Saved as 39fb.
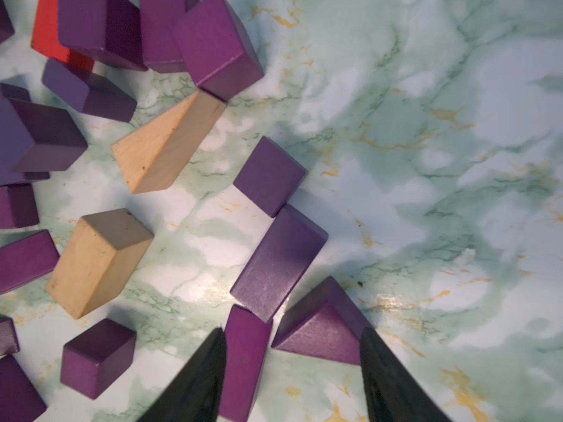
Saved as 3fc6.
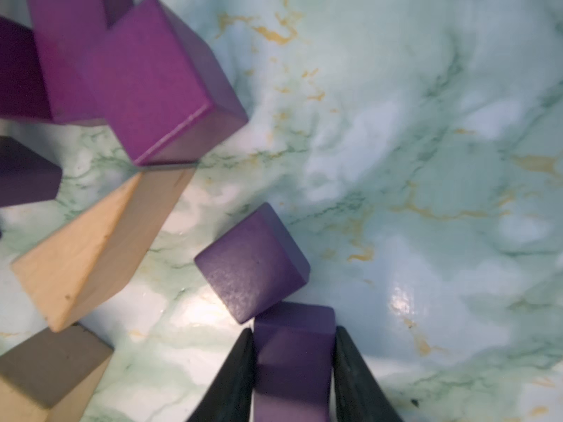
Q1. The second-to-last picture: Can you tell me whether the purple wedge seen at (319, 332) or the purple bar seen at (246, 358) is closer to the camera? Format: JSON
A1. {"answer": "purple wedge"}

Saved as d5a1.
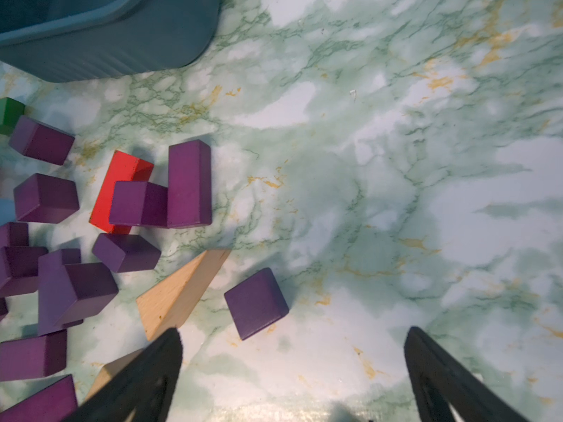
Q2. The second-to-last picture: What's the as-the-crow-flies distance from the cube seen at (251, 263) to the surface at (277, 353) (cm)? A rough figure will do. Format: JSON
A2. {"answer_cm": 3}

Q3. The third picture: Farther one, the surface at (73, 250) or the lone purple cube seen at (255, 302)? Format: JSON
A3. {"answer": "surface at (73, 250)"}

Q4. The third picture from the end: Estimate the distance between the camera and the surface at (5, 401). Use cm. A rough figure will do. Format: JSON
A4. {"answer_cm": 20}

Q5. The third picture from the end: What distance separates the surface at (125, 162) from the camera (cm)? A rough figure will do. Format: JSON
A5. {"answer_cm": 13}

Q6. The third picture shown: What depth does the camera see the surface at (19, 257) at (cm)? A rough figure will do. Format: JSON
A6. {"answer_cm": 20}

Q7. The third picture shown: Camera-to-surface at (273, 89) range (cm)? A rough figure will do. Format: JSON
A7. {"answer_cm": 18}

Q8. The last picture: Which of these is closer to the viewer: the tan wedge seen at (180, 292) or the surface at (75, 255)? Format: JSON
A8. {"answer": "tan wedge seen at (180, 292)"}

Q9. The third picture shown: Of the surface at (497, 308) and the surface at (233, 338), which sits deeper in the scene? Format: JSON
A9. {"answer": "surface at (233, 338)"}

